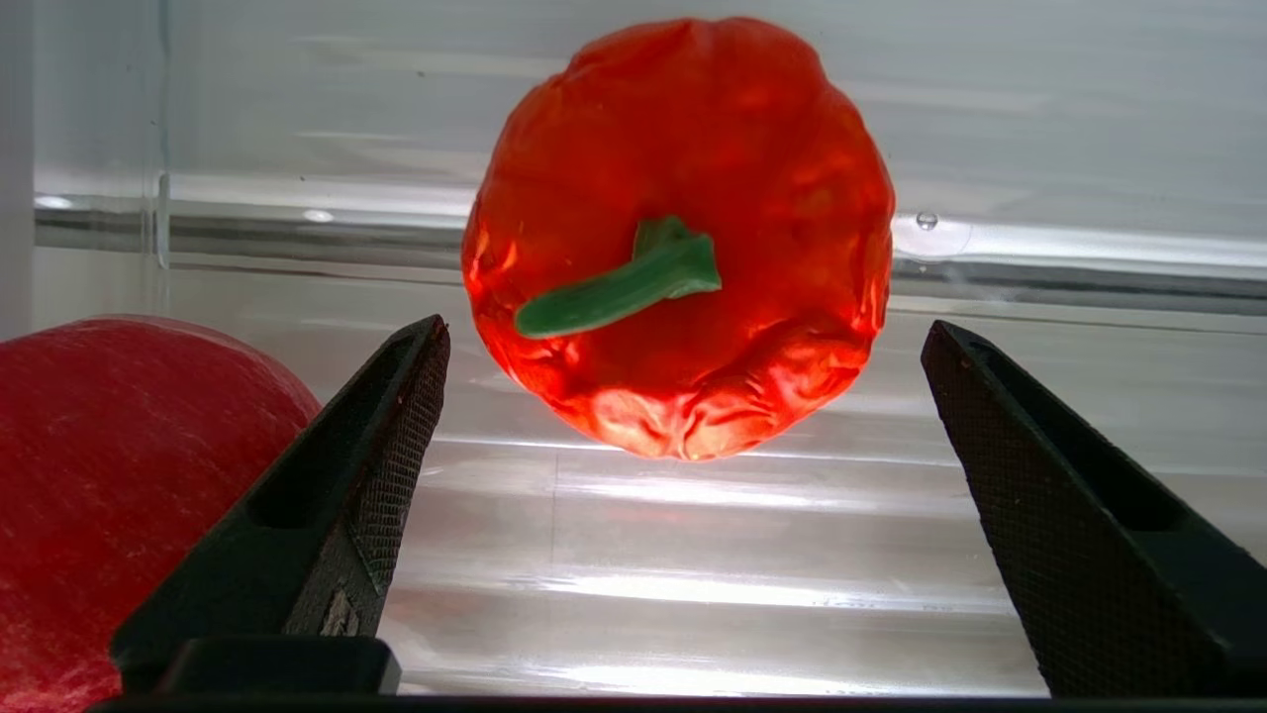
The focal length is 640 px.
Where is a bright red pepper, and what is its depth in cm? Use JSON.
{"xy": [684, 239], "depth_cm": 9.5}
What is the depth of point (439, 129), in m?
0.164
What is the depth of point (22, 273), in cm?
16.8
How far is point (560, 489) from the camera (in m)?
0.177
